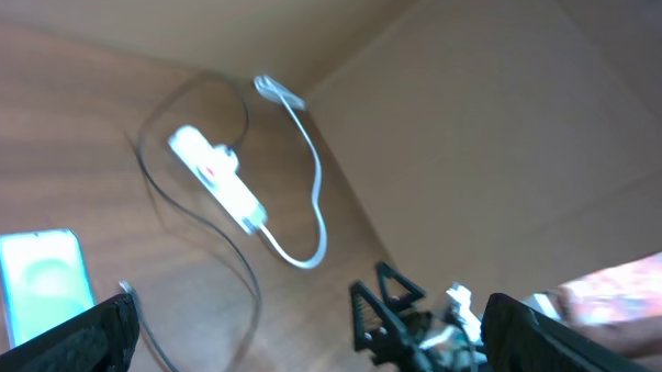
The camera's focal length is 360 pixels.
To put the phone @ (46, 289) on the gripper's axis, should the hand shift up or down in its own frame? down
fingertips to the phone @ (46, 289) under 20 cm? no
